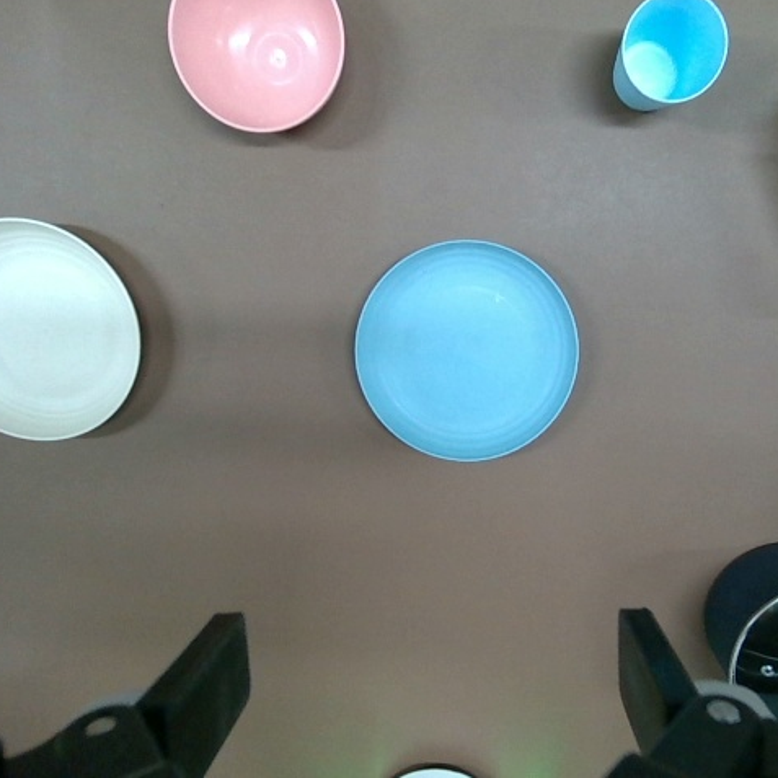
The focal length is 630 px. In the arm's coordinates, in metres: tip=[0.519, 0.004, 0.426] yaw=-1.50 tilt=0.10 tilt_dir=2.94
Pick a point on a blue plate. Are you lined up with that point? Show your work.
Blue plate: at (467, 333)
Going straight down, the gripper lands at: (473, 357)
Offset right in the picture ≈ -0.004 m
Offset up in the picture ≈ 0.021 m
Picture right, in the arm's axes = (cos(yaw), sin(yaw)) = (cos(-1.50), sin(-1.50)) = (0.071, -0.997)
Picture up, in the arm's axes = (-sin(yaw), cos(yaw)) = (0.997, 0.071)
Move = offset right × picture right + offset up × picture up = -0.004 × (0.071, -0.997) + 0.021 × (0.997, 0.071) = (0.021, 0.005) m
New position = tip + move = (0.519, 0.004) + (0.021, 0.005) = (0.540, 0.009) m
Distance to move = √(0.021² + 0.005²) = 0.022 m
Lined up (within 0.02 m)? 0.022 ≥ 0.02, so no
